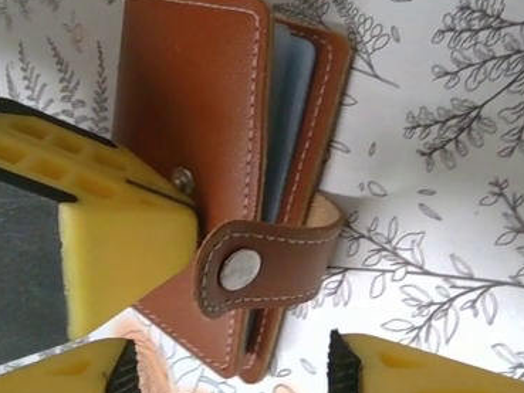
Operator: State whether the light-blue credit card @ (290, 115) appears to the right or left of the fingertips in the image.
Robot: Right
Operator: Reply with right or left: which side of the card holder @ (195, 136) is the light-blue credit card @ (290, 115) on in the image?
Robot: Right
